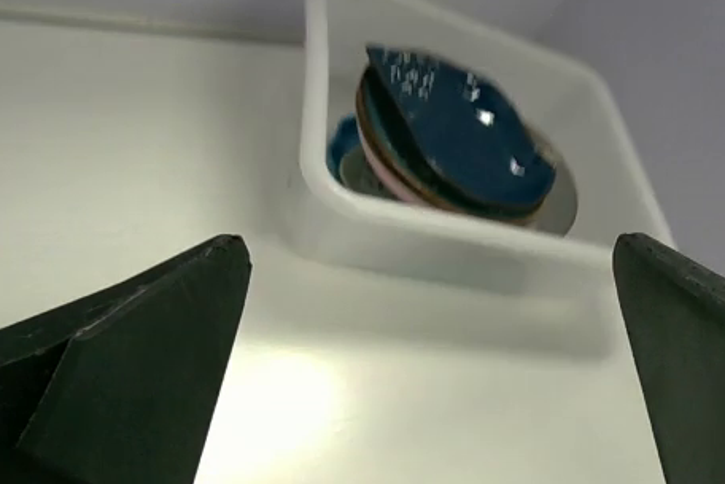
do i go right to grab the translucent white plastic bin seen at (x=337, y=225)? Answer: no
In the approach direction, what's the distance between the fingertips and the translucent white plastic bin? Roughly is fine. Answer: Approximately 217 millimetres.
